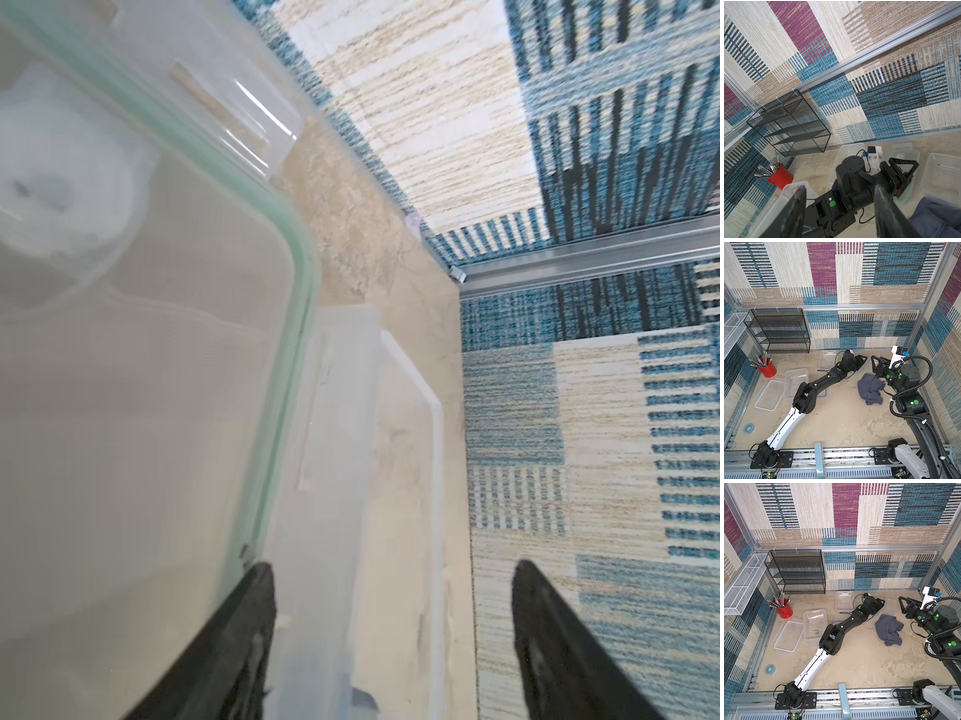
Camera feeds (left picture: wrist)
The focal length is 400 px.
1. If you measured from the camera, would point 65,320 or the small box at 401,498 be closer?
point 65,320
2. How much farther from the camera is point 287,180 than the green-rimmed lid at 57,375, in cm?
9.8cm
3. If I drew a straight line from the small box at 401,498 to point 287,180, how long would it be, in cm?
19.9cm
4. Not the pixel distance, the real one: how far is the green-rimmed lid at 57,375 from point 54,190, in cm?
4.3cm
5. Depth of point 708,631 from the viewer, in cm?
34.1cm
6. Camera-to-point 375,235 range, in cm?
28.6cm
